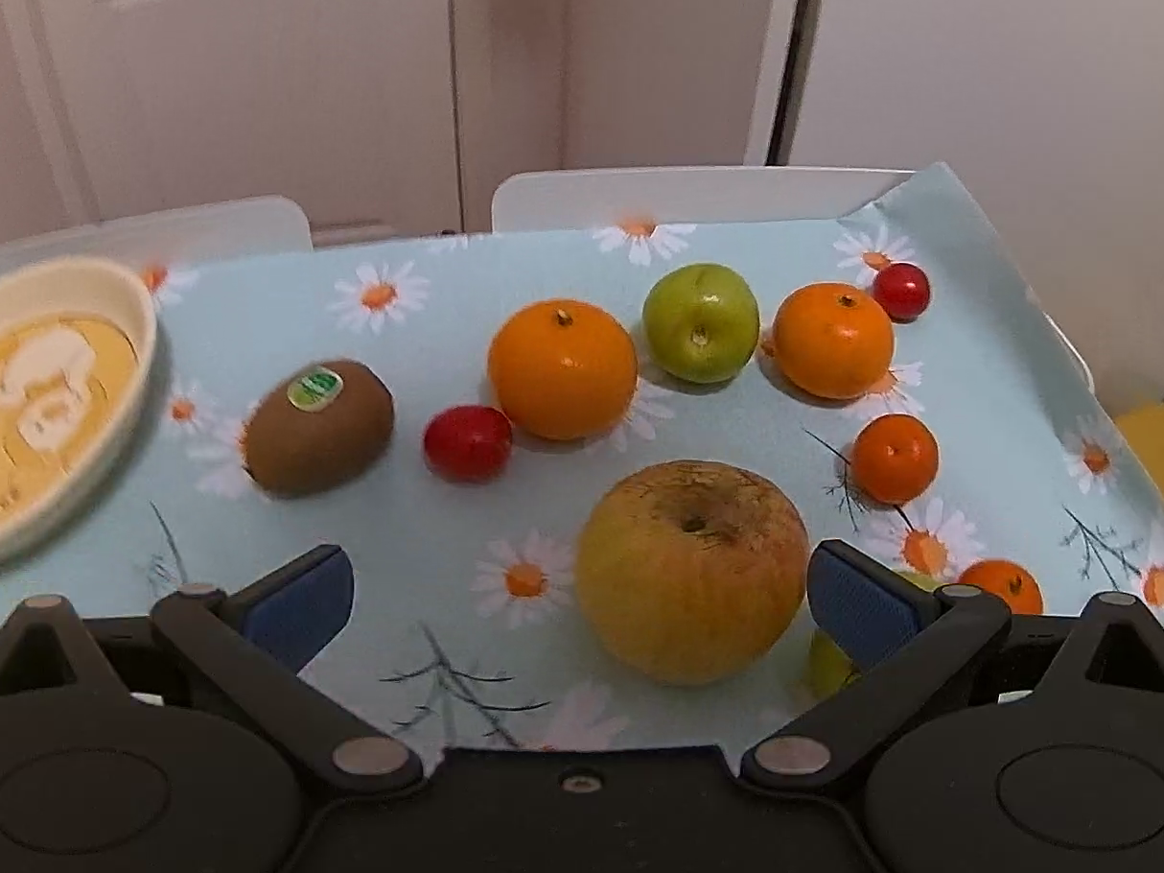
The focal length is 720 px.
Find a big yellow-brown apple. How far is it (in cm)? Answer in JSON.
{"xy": [692, 569], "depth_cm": 19.3}
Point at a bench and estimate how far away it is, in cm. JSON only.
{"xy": [438, 540], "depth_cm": 26.4}
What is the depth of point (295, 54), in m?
1.07
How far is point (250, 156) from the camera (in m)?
1.19
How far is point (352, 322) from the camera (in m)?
0.35
